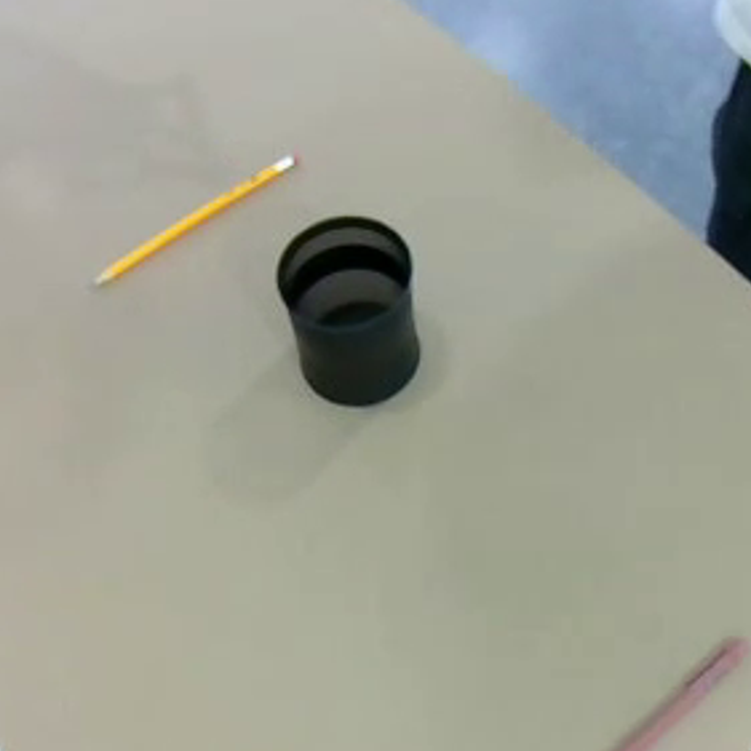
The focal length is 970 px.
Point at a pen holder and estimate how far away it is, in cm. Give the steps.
Location: (343, 273)
Edge pixels: (339, 217), (357, 404)
Apparent span = √((357 - 339)² + (404 - 217)²) = 188 px
True span ≈ 12.1 cm
Distance from the camera = focal length · true span / apparent span = 970 · 12.1 / 188 = 62.4 cm
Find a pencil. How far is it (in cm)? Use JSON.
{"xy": [736, 648], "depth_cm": 57.5}
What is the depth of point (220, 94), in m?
0.75
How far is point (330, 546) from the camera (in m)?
0.61
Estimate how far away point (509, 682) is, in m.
0.57
